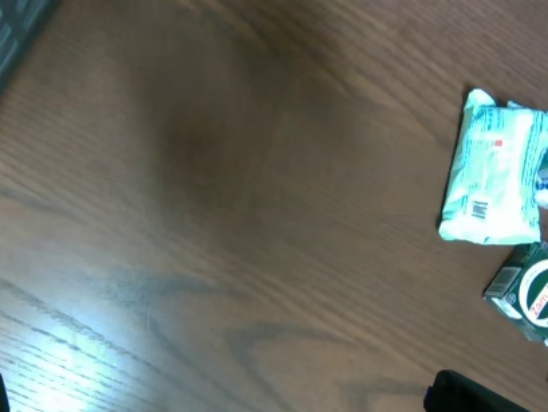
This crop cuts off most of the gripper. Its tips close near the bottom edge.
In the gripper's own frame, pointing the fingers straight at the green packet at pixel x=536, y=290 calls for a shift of 26.6 centimeters right and 11.9 centimeters down.
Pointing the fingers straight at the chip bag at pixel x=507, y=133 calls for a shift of 23.0 centimeters right and 0.0 centimeters up.
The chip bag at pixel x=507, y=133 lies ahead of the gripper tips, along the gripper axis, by 27.1 centimeters.
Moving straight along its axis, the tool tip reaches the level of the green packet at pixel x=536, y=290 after 23.1 centimeters.
